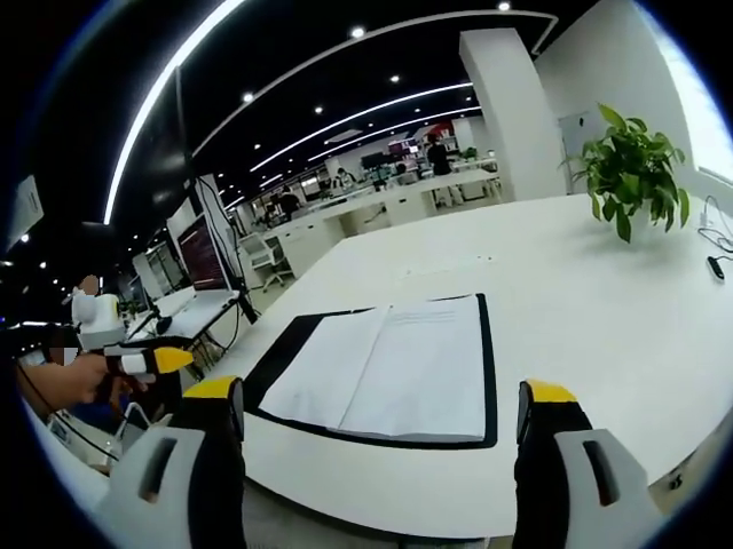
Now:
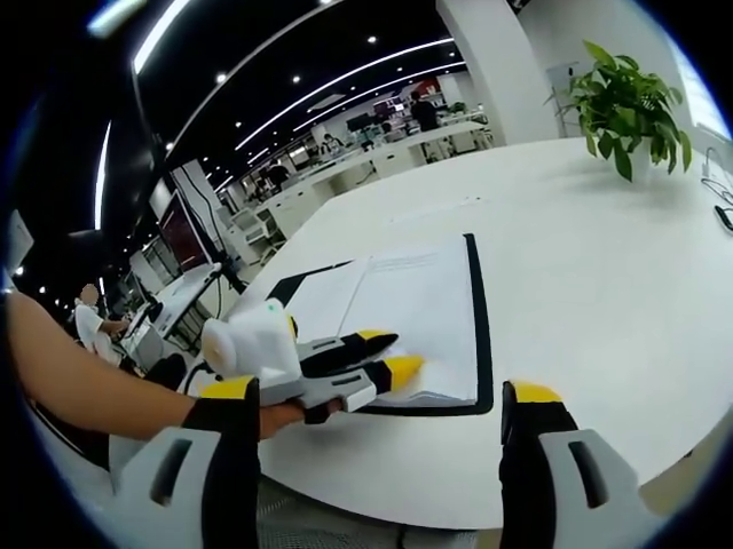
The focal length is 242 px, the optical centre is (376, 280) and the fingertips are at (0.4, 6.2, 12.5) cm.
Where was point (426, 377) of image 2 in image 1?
[440, 419]
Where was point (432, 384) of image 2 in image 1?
[445, 425]
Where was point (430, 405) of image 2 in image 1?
[442, 441]
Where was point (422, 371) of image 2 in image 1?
[437, 414]
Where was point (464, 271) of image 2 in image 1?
[476, 330]
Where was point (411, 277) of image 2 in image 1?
[428, 332]
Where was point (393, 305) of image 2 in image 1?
[412, 359]
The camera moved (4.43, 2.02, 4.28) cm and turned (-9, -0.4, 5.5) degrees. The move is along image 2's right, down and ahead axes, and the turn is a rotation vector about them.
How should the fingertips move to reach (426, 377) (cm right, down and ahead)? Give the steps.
In image 1: (440, 419)
Lens distortion: too large to triangulate
Depth by eye ≈ 22.3 cm
Right of the camera ≈ 5.0 cm
Down from the camera ≈ 9.6 cm
Offset = (right, down, depth) - fingertips = (5.0, 9.6, 22.3) - (0.4, 6.2, 12.5) = (4.6, 3.4, 9.8) cm
If I closed now, would that point be between the fingertips? no
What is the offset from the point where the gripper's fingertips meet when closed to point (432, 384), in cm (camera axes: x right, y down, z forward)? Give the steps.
In image 1: (445, 425)
Lens distortion: too large to triangulate
Depth by eye ≈ 21.3 cm
Right of the camera ≈ 5.4 cm
Down from the camera ≈ 10.1 cm
Offset = (right, down, depth) - fingertips = (5.4, 10.1, 21.3) - (0.4, 6.2, 12.5) = (5.0, 3.9, 8.8) cm
If I closed now, would that point be between the fingertips? no
